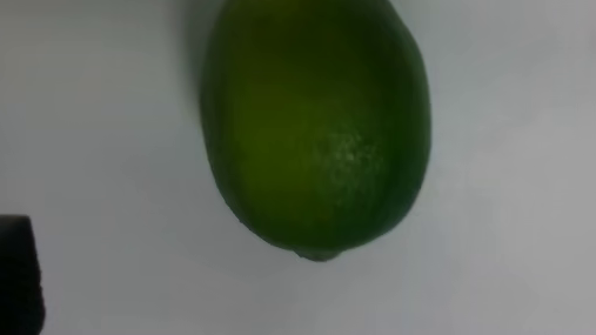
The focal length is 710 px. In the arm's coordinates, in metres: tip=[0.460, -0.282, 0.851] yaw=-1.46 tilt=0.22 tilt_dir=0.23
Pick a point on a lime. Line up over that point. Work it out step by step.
Lime: at (316, 102)
Spot straight below the gripper: (348, 184)
Offset right in the image ≈ -0.007 m
Offset up in the image ≈ 0.020 m
Image right, in the arm's axes = (cos(yaw), sin(yaw)) = (cos(-1.46), sin(-1.46)) = (0.111, -0.994)
Image up, in the arm's axes = (-sin(yaw), cos(yaw)) = (0.994, 0.111)
Move = offset right · image right + offset up · image up = -0.007 · (0.111, -0.994) + 0.020 · (0.994, 0.111) = (0.019, 0.009) m
New position = tip + move = (0.460, -0.282) + (0.019, 0.009) = (0.479, -0.273) m
Distance to move = √(0.019² + 0.009²) = 0.021 m
Lined up before the move (within 0.02 m)? 0.021 ≥ 0.02, so no
